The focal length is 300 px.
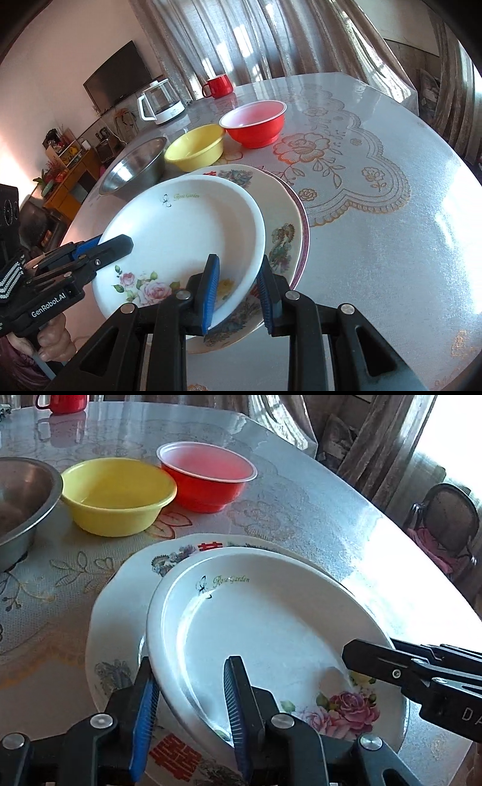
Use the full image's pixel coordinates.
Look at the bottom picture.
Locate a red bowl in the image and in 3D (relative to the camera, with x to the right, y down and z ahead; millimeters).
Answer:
(206, 480), at (-31, -106, 271)

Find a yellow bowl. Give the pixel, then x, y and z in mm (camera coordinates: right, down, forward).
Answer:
(117, 494), at (-129, -103, 284)

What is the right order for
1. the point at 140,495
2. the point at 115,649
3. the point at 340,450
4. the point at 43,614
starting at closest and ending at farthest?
the point at 115,649
the point at 43,614
the point at 140,495
the point at 340,450

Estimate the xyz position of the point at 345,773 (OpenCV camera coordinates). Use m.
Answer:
(0.031, 0.050, 0.068)

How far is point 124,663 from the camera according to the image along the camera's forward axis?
0.442 ft

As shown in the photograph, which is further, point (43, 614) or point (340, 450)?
point (340, 450)

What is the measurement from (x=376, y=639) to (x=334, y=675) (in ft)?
0.12

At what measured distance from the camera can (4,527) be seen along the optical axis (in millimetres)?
205

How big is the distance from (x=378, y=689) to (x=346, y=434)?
269.7 cm

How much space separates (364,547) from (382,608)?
0.12 m

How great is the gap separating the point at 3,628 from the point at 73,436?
0.40 m

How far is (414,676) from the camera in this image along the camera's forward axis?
0.13 m

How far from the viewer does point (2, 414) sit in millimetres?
412

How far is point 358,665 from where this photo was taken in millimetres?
161

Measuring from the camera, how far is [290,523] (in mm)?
370

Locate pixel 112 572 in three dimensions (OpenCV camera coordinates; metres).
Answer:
(-0.103, -0.015, 0.221)

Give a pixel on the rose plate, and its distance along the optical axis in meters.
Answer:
(271, 626), 0.175 meters

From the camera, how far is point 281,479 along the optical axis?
0.47m

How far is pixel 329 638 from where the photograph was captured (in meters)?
0.18

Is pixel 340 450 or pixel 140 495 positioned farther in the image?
pixel 340 450
